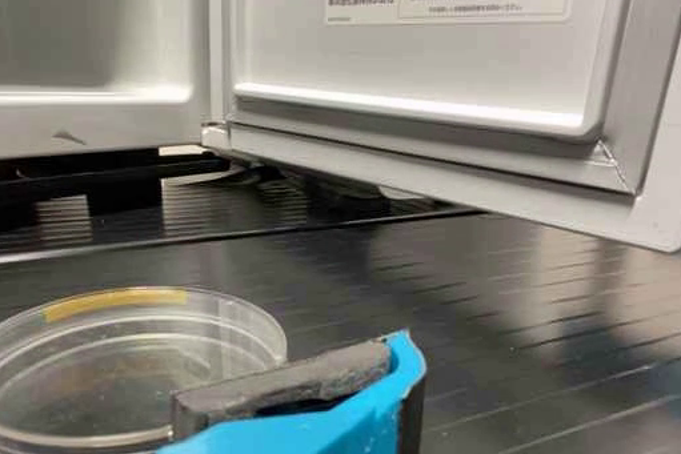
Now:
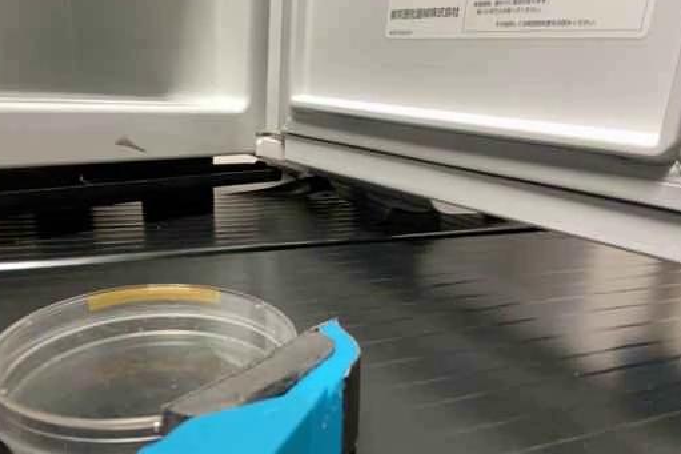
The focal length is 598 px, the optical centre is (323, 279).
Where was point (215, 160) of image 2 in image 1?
[161, 151]
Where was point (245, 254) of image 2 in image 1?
[194, 245]
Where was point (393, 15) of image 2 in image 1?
[331, 1]
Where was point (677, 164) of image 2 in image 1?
[600, 143]
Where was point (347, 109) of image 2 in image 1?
[290, 97]
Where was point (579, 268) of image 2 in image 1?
[517, 248]
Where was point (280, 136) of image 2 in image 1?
[226, 125]
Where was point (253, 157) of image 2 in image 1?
[200, 148]
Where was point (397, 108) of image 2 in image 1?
[339, 95]
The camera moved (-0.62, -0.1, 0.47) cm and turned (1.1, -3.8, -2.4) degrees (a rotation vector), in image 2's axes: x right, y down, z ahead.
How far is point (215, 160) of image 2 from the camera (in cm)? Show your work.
Same point in image 1: (161, 151)
Lens distortion: small
Corrected for the turn = (161, 151) rotated by (-1.1, 3.8, 2.4) degrees = (209, 159)
Shift in x = 209 - 215 = -6 px, too small to triangulate
Estimated depth: about 47.8 cm
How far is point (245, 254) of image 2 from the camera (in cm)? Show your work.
Same point in image 1: (194, 245)
Lens distortion: small
Corrected for the turn = (194, 245) rotated by (-1.1, 3.8, 2.4) degrees = (236, 252)
Shift in x = 236 - 245 = -9 px, too small to triangulate
Estimated depth: about 35.4 cm
